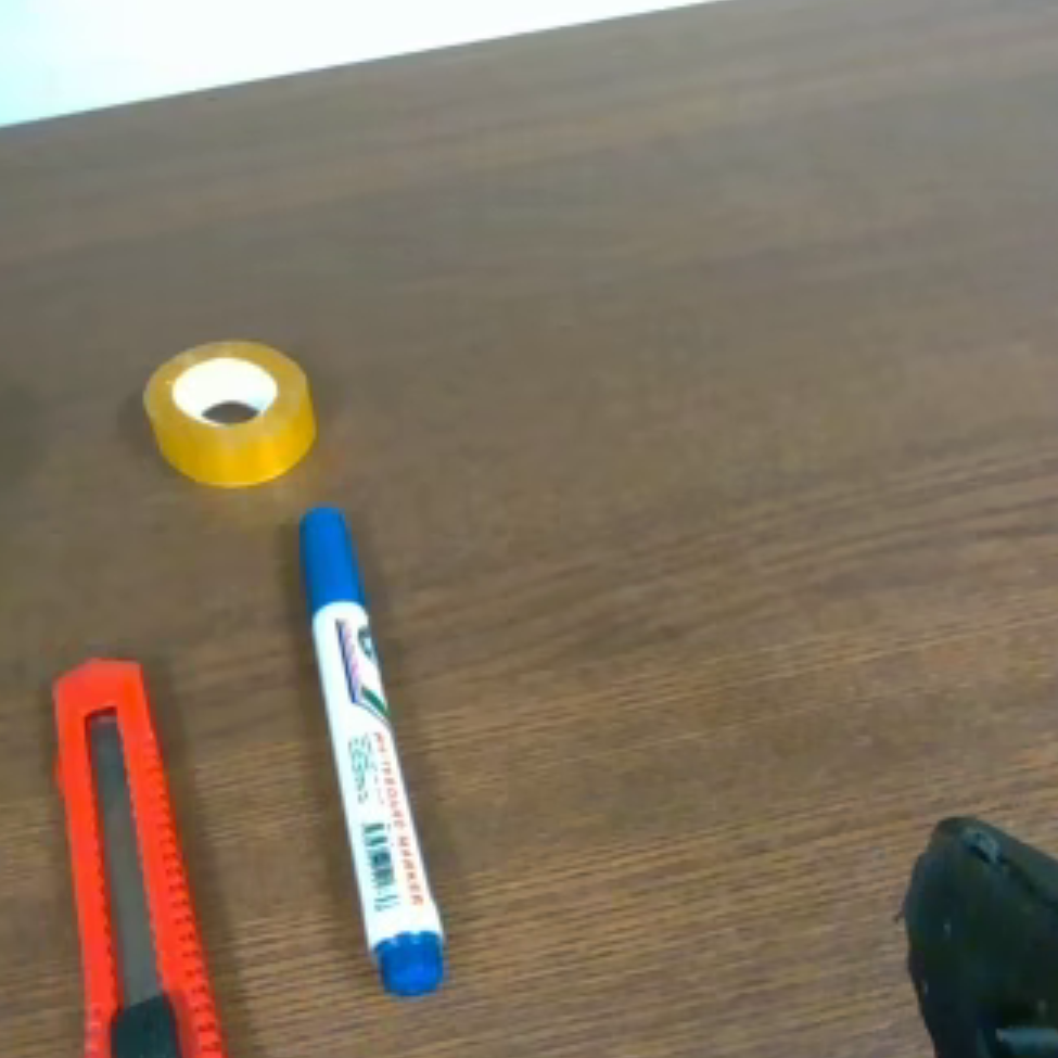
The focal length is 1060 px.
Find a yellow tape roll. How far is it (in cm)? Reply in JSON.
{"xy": [226, 395], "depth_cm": 36.5}
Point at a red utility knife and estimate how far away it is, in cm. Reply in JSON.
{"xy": [154, 1033], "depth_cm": 20.9}
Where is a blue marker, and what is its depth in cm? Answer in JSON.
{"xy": [408, 945], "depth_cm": 21.3}
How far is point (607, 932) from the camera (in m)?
0.23
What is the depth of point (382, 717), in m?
0.26
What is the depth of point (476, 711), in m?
0.27
